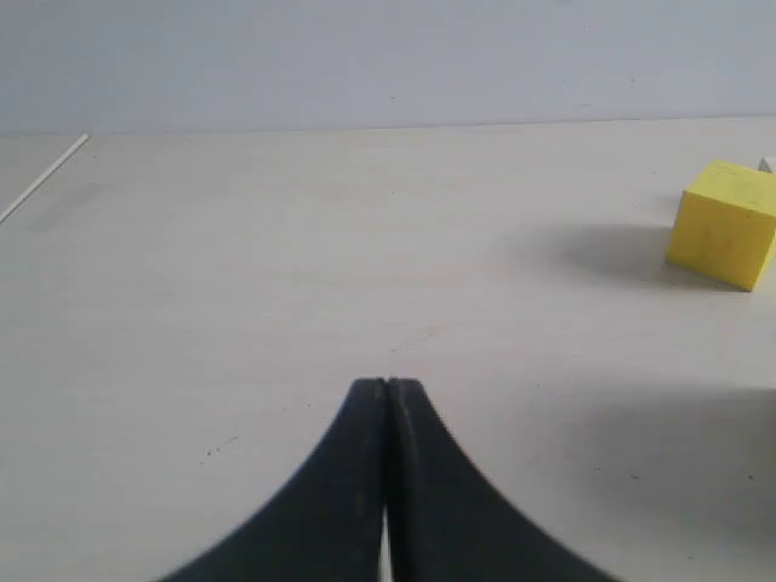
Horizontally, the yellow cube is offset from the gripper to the right.
